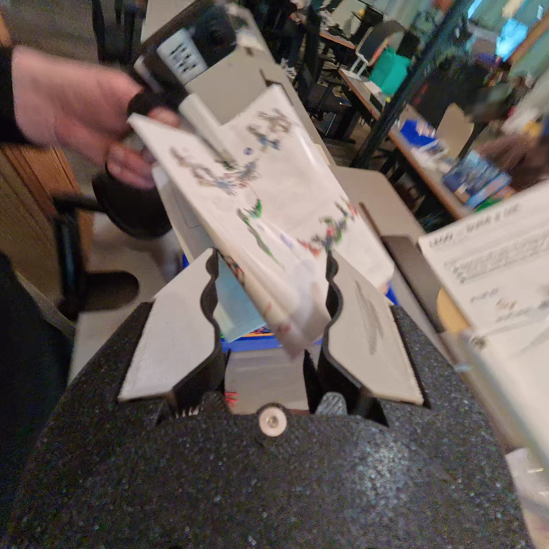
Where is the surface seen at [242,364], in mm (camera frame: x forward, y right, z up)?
(324, -46, -127)

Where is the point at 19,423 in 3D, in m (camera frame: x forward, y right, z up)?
(0.190, -0.210, -0.123)

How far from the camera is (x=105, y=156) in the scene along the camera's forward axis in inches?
9.30

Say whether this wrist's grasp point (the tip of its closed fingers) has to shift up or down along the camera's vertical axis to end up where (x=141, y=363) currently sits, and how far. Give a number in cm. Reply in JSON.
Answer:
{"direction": "down", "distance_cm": 4.1}

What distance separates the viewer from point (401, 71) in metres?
2.362

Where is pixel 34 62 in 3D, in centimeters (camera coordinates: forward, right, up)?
(19.7, -20.5, 18.1)

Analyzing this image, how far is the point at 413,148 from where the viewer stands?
189.0cm

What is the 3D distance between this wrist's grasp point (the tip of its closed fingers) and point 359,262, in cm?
6.8

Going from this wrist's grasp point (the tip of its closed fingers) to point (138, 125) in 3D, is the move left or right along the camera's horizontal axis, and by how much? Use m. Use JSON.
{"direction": "left", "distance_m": 0.092}

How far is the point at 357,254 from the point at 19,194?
65.3 cm

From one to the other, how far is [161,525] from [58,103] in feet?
1.030

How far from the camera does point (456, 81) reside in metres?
2.316

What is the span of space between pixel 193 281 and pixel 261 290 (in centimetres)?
4.5

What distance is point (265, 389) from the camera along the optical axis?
315 mm

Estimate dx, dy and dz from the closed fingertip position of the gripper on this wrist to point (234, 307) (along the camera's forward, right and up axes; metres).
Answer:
(0.025, -0.031, -0.040)

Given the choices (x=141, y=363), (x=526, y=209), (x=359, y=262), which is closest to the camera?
(x=141, y=363)

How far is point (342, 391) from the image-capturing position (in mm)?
70

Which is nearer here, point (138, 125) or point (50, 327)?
point (138, 125)

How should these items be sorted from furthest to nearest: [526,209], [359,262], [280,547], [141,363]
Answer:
[526,209], [359,262], [141,363], [280,547]

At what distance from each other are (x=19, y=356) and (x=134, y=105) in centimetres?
24.2

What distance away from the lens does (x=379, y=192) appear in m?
0.695

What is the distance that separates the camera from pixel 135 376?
0.212ft

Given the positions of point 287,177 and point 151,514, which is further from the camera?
point 287,177

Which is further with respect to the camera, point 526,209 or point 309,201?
point 526,209

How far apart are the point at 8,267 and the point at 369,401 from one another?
1.177ft

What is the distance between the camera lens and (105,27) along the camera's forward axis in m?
1.475

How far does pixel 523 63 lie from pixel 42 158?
319.54 inches
